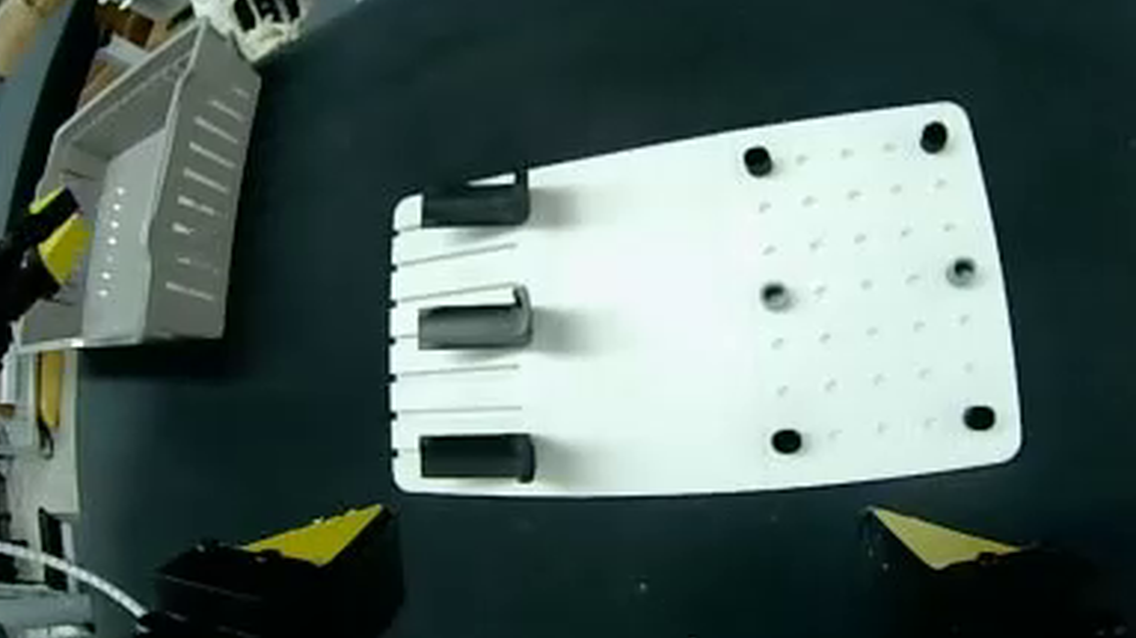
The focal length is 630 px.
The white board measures 15.8 cm across.
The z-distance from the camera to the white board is 27.0 cm.
